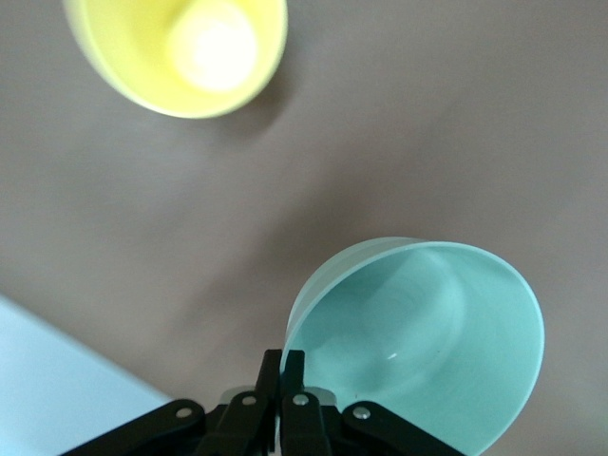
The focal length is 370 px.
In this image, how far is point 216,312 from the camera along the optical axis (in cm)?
26.7

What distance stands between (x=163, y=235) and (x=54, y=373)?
10.9 cm

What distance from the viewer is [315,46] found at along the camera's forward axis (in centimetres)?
21.9

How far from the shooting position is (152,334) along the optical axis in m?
0.27

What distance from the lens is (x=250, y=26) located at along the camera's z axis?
0.668 ft

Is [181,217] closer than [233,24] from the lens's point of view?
No

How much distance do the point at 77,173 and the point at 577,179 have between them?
1.120 ft

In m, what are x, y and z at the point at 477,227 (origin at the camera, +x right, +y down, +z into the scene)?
(0.125, -0.003, 0.269)

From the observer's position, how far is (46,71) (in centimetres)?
20.8

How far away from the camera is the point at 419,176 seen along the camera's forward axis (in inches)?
9.91

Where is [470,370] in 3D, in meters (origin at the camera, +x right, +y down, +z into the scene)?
(0.086, 0.073, 0.193)

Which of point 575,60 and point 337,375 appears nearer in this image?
point 337,375

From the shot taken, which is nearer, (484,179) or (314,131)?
(314,131)

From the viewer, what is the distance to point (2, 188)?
0.737ft

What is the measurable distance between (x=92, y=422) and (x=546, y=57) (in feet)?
1.20

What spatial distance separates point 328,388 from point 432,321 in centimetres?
7.2

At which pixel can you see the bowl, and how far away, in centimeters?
[427, 347], 21.4 centimeters

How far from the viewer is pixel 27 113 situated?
0.21m
